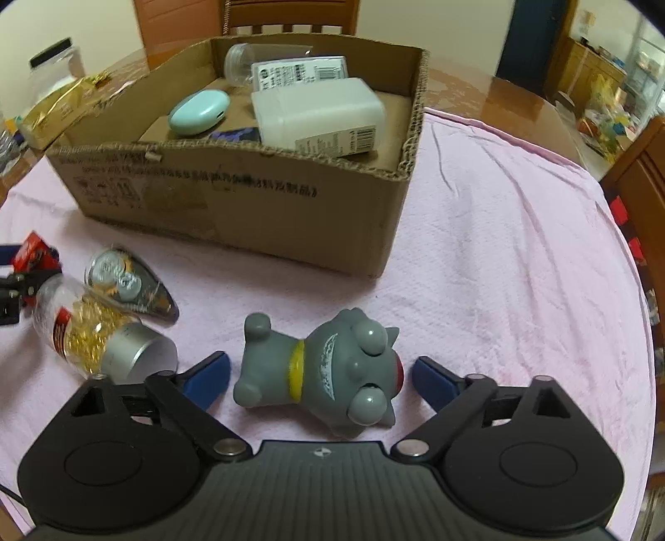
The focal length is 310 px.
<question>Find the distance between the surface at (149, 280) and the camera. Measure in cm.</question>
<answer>about 16.3 centimeters</answer>
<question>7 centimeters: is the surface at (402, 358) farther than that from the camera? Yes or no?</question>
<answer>yes</answer>
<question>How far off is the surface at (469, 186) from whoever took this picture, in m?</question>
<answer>about 0.218 meters</answer>
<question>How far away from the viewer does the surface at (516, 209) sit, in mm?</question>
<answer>about 206 millimeters</answer>
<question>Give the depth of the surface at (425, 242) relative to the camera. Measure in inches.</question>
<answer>about 7.5 inches</answer>
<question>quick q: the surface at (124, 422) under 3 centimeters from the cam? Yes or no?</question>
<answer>no</answer>
